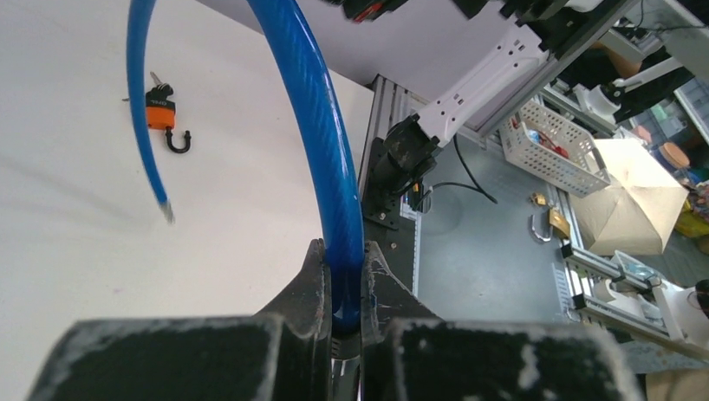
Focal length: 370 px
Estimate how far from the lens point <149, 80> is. approximately 22.8 inches
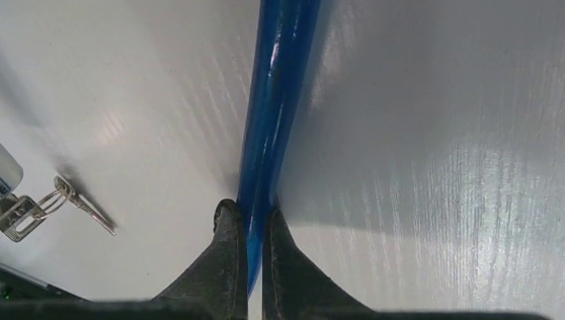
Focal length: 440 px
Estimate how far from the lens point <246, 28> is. approximately 4.1 inches
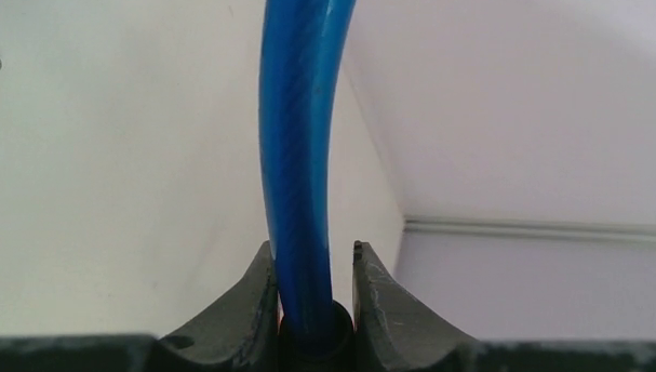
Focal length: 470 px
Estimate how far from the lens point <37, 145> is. approximately 11.6 inches
